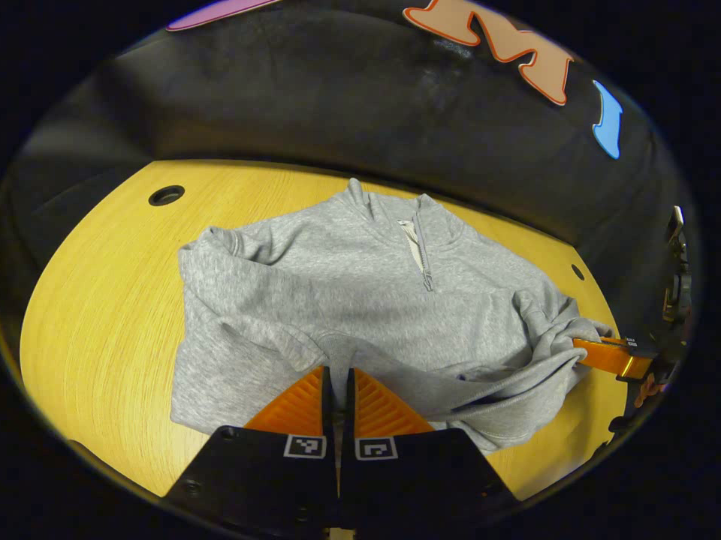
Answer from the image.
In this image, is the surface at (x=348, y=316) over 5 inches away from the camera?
Yep.
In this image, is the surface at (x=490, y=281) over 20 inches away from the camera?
Nope.
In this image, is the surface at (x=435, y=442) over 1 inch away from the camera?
Yep.
